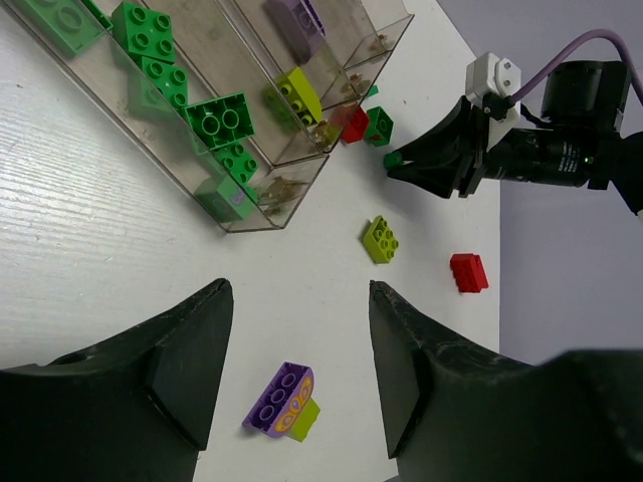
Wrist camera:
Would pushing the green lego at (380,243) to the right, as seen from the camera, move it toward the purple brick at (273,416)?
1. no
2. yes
1
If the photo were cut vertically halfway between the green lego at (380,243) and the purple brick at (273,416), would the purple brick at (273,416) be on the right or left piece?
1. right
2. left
2
